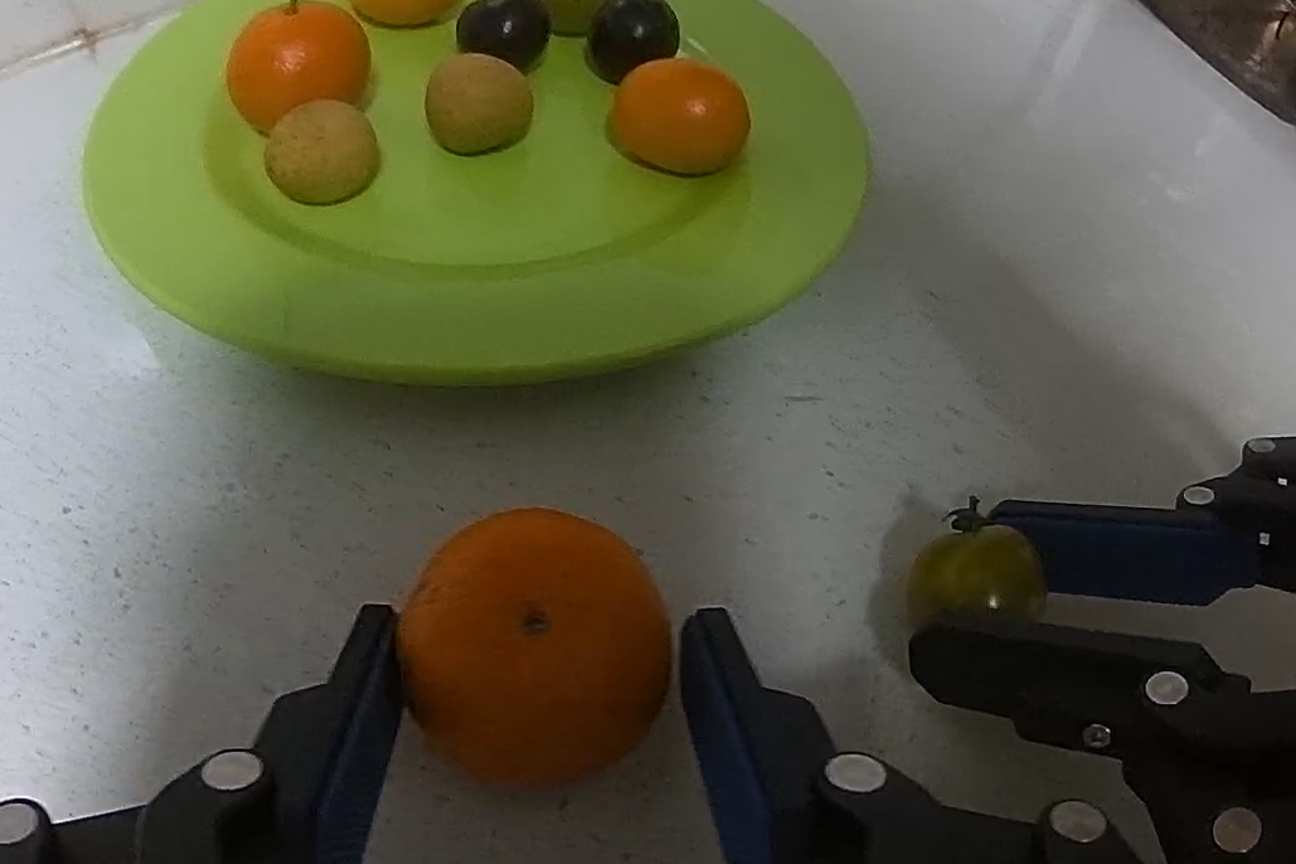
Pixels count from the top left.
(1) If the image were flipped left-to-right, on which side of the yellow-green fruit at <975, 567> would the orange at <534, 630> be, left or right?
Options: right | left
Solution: right
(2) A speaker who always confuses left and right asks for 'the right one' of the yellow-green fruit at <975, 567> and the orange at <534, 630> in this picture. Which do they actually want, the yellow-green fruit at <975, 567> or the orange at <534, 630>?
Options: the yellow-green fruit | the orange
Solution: the orange
